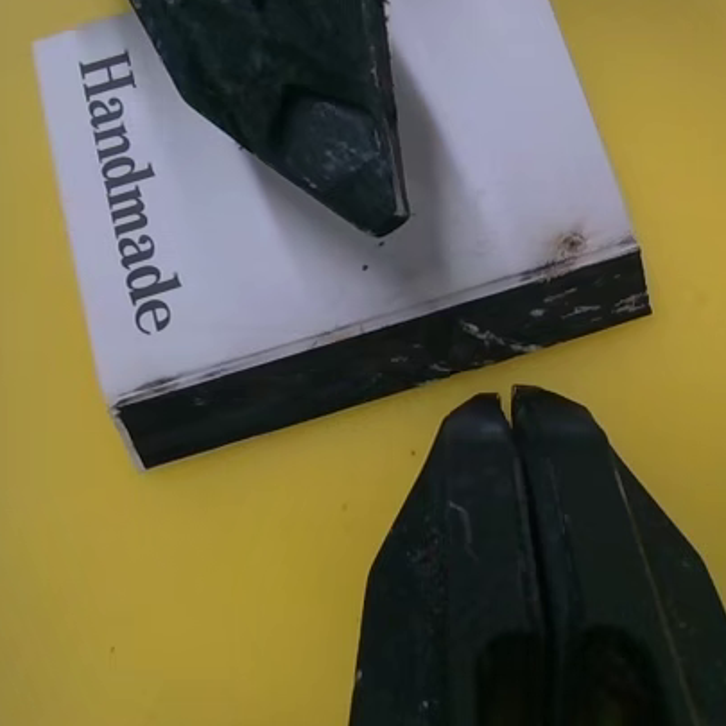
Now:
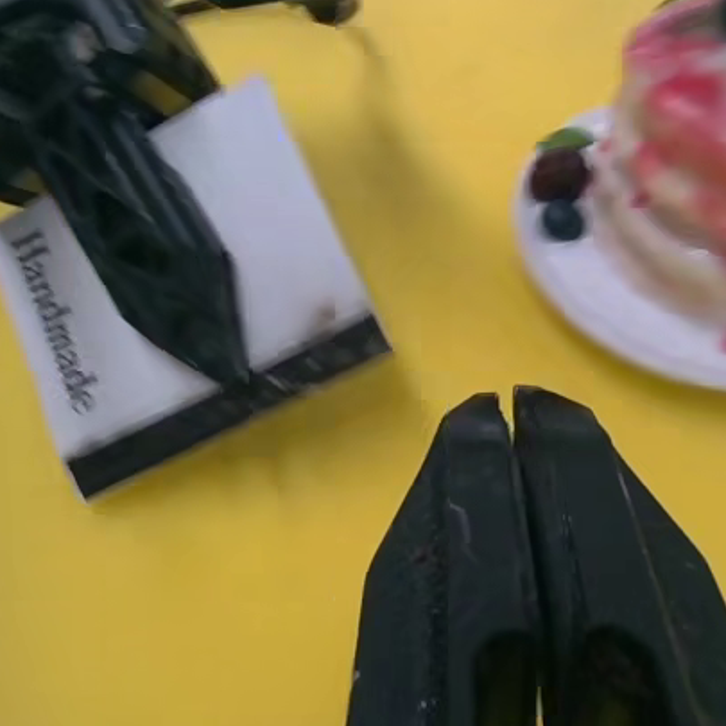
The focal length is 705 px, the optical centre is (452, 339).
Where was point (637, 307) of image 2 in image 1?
out of view
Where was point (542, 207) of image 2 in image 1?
out of view
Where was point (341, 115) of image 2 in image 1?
out of view
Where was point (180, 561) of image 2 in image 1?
[319, 442]
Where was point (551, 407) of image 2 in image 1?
on the gripper
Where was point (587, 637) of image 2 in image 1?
on the gripper
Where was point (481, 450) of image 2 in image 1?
on the gripper
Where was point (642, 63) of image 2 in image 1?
out of view
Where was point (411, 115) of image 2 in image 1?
out of view
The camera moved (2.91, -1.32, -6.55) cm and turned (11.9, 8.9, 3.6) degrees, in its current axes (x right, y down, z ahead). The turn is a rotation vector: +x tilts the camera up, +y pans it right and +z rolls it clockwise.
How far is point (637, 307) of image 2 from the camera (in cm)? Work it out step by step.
In image 1: out of view, so can't triangulate
Estimated depth ≈ 19.3 cm
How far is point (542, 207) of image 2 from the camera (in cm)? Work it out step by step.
In image 1: out of view, so can't triangulate
Estimated depth ≈ 21.0 cm
